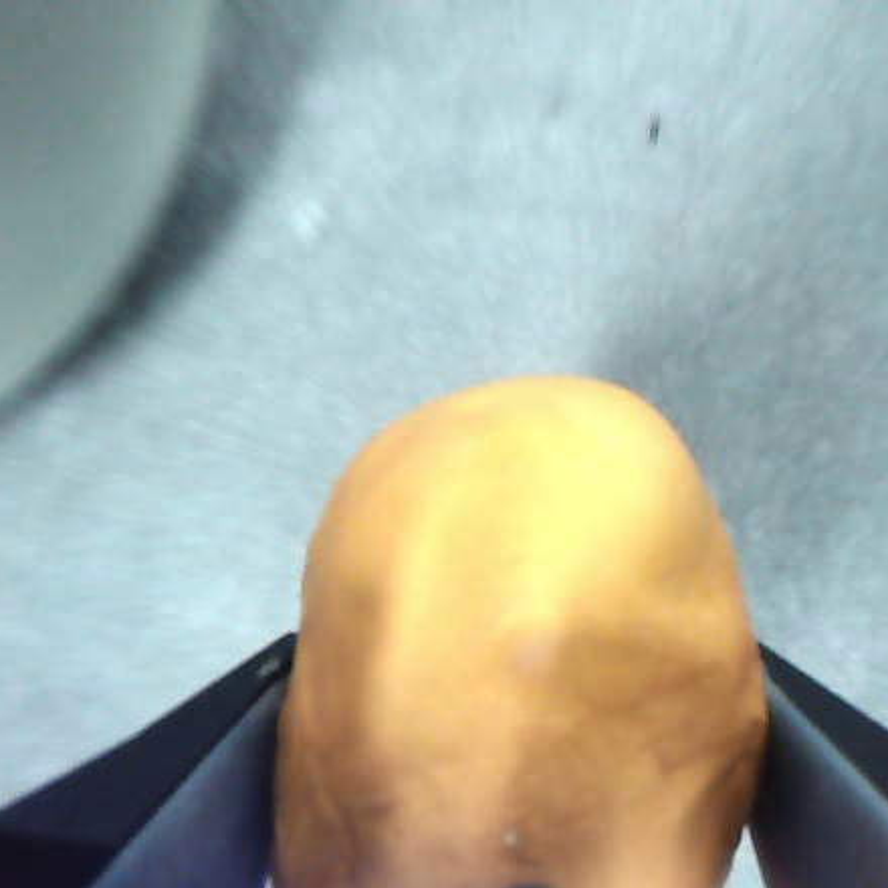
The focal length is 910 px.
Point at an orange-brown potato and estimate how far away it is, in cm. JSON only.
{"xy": [525, 705], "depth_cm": 8.6}
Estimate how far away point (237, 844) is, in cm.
10.3
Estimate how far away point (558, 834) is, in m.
0.087
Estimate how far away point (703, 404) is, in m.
0.219
